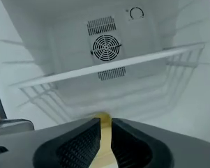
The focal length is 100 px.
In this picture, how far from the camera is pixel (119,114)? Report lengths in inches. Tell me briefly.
The camera is separated from pixel (119,114) by 14.5 inches.
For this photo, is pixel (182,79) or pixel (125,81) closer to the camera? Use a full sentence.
Out of pixel (182,79) and pixel (125,81), closest to the camera is pixel (182,79).
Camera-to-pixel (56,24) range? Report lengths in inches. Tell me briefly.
The camera is separated from pixel (56,24) by 11.8 inches.
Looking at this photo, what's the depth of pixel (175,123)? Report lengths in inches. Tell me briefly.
The camera's distance to pixel (175,123) comes out to 11.5 inches.
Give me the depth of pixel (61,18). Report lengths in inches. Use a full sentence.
In this image, the depth of pixel (61,18) is roughly 11.4 inches.
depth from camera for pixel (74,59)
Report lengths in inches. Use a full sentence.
The estimated depth of pixel (74,59) from the camera is 12.9 inches.
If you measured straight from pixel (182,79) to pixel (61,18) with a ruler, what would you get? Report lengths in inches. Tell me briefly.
The distance from pixel (182,79) to pixel (61,18) is 16.0 inches.
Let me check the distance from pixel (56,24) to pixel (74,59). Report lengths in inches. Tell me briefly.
distance from pixel (56,24) to pixel (74,59) is roughly 5.4 inches
